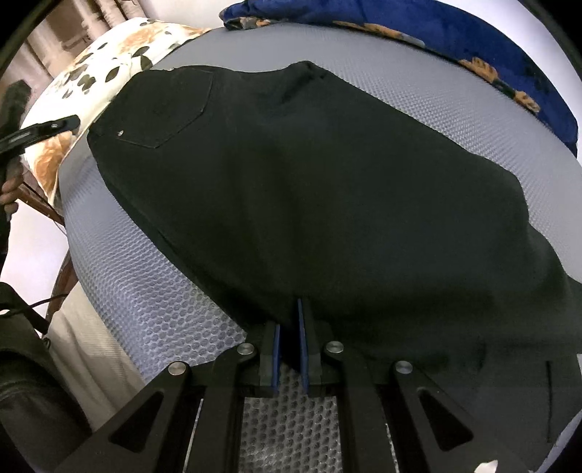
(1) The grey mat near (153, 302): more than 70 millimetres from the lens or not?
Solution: Yes.
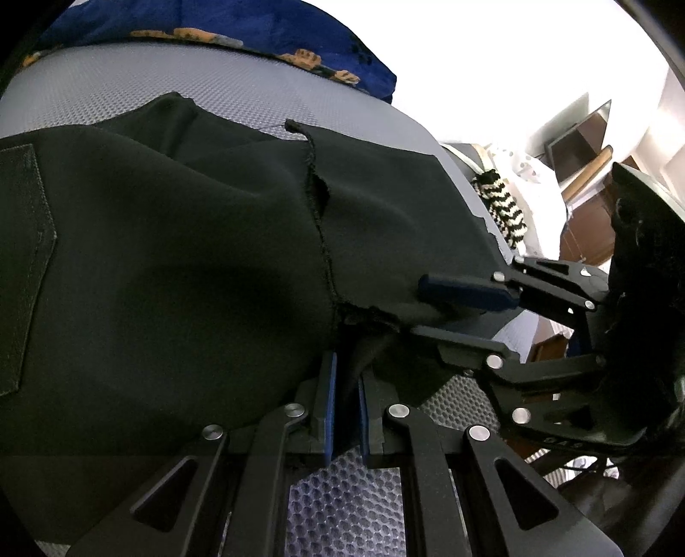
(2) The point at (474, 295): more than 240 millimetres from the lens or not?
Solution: No.
